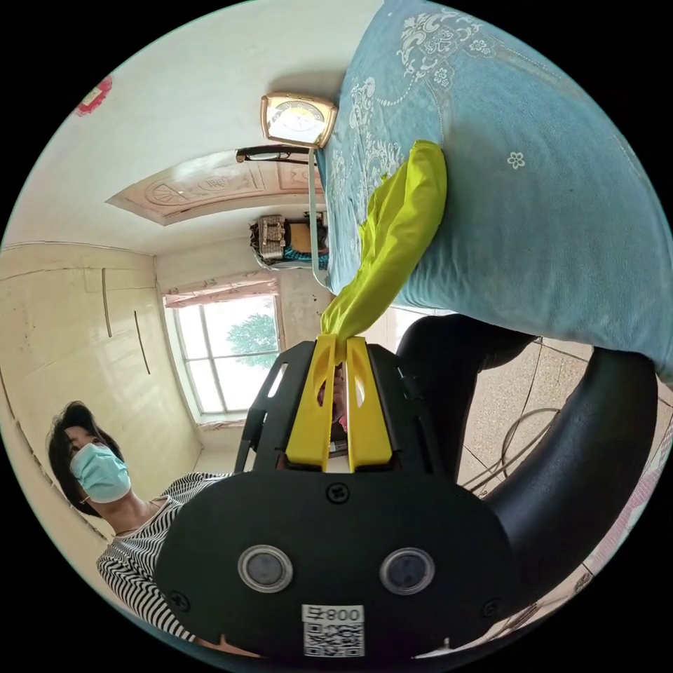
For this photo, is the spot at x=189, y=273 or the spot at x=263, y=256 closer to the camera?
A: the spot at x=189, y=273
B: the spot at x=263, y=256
B
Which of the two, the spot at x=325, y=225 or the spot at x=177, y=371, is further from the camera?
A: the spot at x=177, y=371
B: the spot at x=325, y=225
A
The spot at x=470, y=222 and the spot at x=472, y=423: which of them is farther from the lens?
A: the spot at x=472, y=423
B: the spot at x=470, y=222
A
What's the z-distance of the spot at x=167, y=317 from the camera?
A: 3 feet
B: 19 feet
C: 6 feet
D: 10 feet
D
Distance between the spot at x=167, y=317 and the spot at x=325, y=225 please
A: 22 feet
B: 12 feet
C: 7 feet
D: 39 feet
B
